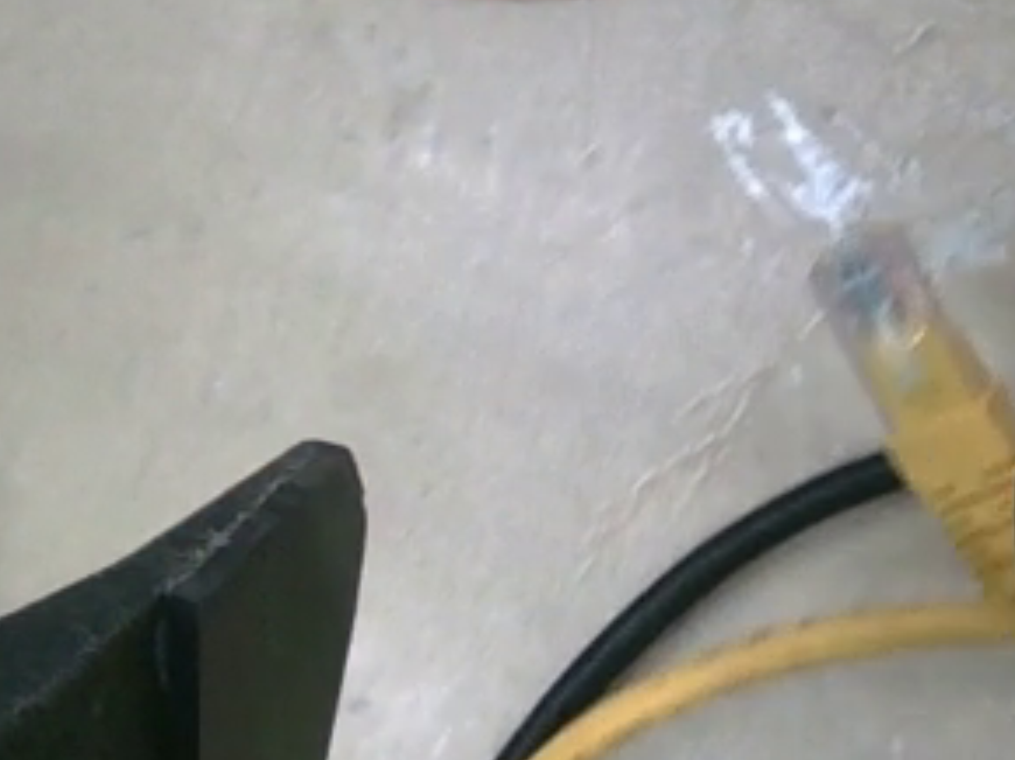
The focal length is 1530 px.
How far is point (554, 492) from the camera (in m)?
0.226
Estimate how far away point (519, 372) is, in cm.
22.8
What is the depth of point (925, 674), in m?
0.208
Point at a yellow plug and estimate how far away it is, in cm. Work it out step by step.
Pixel: (950, 415)
Edge pixels: (886, 447), (993, 380)
Size in the image = √((993 - 886)² + (447 - 380)²) = 126 px
Physical size ≈ 1.4 cm
Depth = focal length × physical size / size in the image = 1530 × 1.4 / 126 = 17.0 cm
